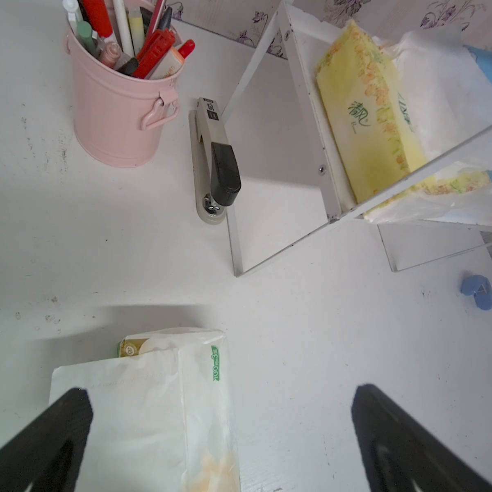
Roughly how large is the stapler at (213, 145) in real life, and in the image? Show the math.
Real span ~ 14.8 cm
Endpoints: (210, 99), (220, 221)
Apparent span = sqrt((220 - 210)**2 + (221 - 99)**2) = 122 px
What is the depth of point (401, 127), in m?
0.17
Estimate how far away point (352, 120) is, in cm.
18.9
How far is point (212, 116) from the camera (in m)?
0.34
